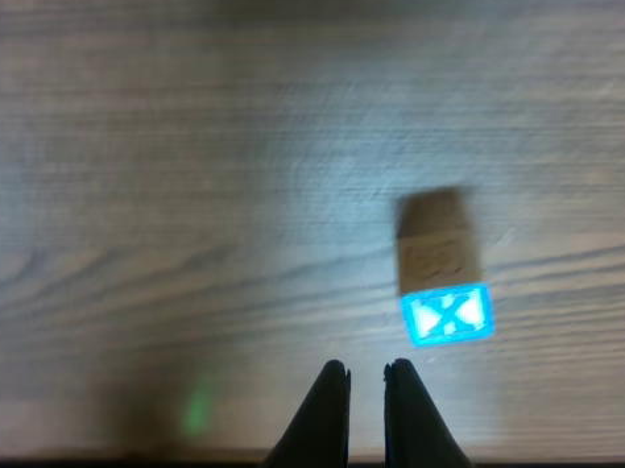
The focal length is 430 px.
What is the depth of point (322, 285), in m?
0.185
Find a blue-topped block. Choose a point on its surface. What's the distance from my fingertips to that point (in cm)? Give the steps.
Where the fingertips would meet: pixel (358, 383), depth ≈ 9.5 cm
Blue-topped block: pixel (448, 317), depth ≈ 14.3 cm
Forward = object depth - fingertip depth = 14.3 - 9.5 = 4.8 cm
Right of the fingertips ≈ 3.0 cm
Down from the fingertips ≈ -0.5 cm
Straight-line distance = √(forward² + right² + down²) = √(4.8² + 3.0² + (-0.5)²) = 5.7 cm
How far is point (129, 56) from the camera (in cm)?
12.5
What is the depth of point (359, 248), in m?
0.171
